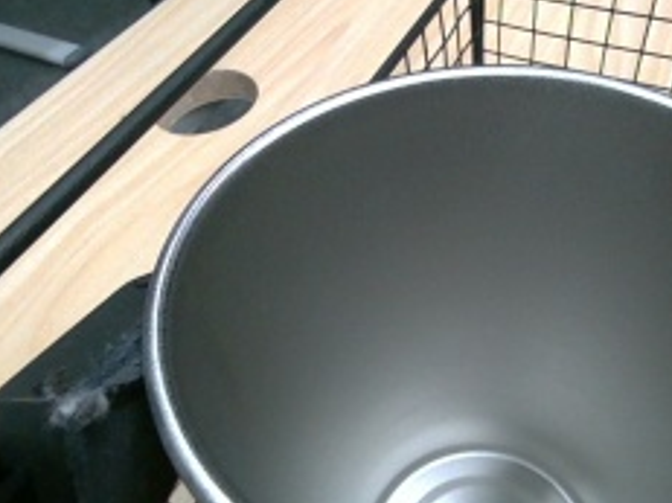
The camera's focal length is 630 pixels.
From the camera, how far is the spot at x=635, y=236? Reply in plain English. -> Along the camera's viewing axis, the spot at x=635, y=236 is 9.0 cm out.
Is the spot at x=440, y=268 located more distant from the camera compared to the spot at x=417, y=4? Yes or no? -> no
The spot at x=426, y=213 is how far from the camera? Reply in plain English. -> The spot at x=426, y=213 sits 10.2 cm from the camera.
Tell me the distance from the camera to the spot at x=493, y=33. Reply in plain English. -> The spot at x=493, y=33 sits 31.0 cm from the camera.
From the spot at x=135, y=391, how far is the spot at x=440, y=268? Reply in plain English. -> The vector from the spot at x=135, y=391 to the spot at x=440, y=268 has a length of 5.6 cm.
